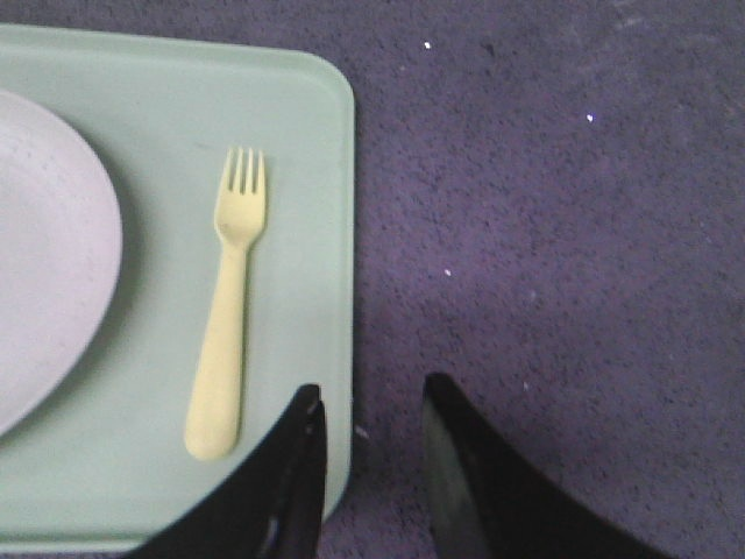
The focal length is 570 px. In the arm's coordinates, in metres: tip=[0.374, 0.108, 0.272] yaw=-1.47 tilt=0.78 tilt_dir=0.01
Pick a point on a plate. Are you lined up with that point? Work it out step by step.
Plate: pixel (61, 224)
Going straight down, the gripper lands at: (353, 478)
Error right in the image ≈ -0.144 m
Error up in the image ≈ 0.120 m
Image right, in the arm's axes = (cos(yaw), sin(yaw)) = (cos(-1.47), sin(-1.47)) = (0.101, -0.995)
Image up, in the arm's axes = (-sin(yaw), cos(yaw)) = (0.995, 0.101)
Move = error right * image right + error up * image up = -0.144 * (0.101, -0.995) + 0.120 * (0.995, 0.101) = (0.105, 0.155) m
Target = tip + move = (0.374, 0.108) + (0.105, 0.155) = (0.479, 0.263) m
Length of the move = sqrt(0.105^2 + 0.155^2) = 0.187 m
Lined up (within 0.02 m)? 0.187 >= 0.02, so no
